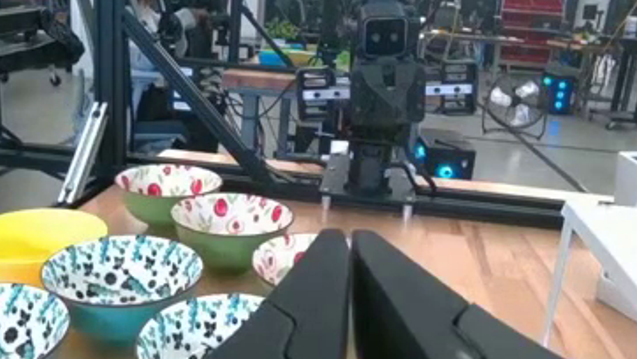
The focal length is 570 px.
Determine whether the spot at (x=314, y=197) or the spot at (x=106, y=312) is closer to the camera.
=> spot at (x=106, y=312)
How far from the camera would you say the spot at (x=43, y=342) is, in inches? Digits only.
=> 15.6
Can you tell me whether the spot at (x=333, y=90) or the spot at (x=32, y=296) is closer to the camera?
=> spot at (x=32, y=296)
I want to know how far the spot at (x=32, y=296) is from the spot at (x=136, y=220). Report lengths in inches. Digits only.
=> 11.8
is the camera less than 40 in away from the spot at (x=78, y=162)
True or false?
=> true
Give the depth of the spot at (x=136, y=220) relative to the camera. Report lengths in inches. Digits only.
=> 28.0
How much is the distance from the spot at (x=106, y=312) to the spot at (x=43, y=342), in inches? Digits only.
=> 1.8
